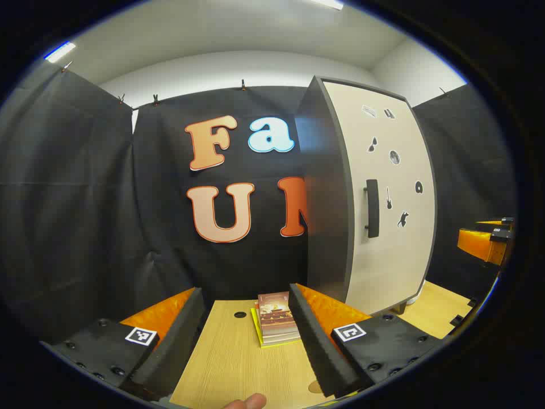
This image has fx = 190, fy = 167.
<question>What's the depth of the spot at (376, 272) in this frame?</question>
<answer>Roughly 41.3 cm</answer>
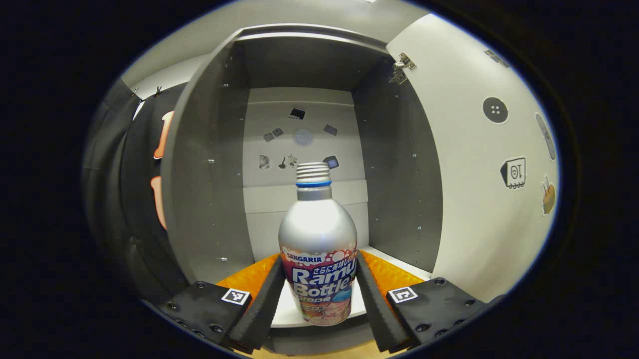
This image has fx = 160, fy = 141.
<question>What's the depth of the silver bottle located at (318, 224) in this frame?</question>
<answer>Roughly 10.2 cm</answer>
